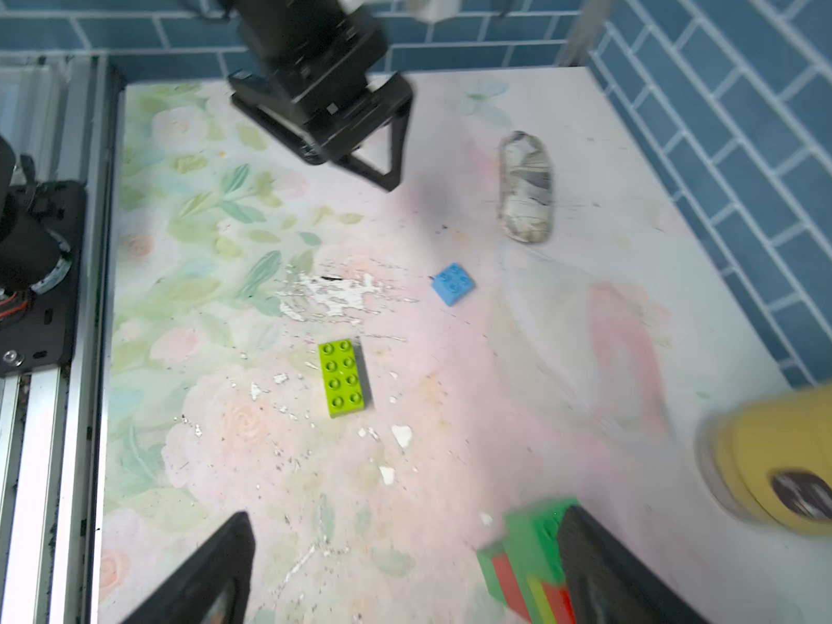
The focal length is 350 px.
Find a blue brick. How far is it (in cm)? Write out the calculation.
Location: (711, 133)
Edges: (644, 41), (721, 147)
Size in the image = √((721 - 644)² + (147 - 41)²) = 131 px
Actual size ≈ 19.2 cm
Distance from the camera = focal length · actual size / size in the image = 350 · 19.2 / 131 = 51.3 cm
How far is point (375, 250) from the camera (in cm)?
41.4
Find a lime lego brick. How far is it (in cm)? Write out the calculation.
Location: (339, 369)
Edges: (334, 341), (348, 412)
Size in the image = √((348 - 334)² + (412 - 341)²) = 72 px
Actual size ≈ 6.5 cm
Distance from the camera = focal length · actual size / size in the image = 350 · 6.5 / 72 = 31.6 cm
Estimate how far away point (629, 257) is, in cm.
46.7
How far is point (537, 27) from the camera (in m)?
0.592
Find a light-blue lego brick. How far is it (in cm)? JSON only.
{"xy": [451, 282], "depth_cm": 39.0}
